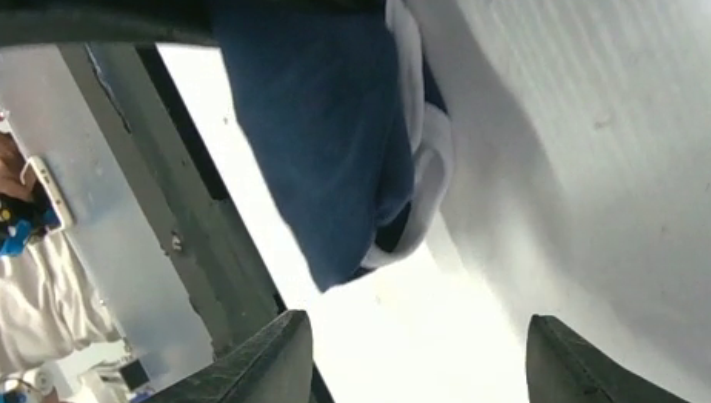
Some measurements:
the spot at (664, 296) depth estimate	0.14 m
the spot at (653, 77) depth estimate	0.12 m
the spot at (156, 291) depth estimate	0.56 m
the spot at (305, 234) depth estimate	0.16 m
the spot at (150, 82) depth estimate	0.36 m
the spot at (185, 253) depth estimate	0.43 m
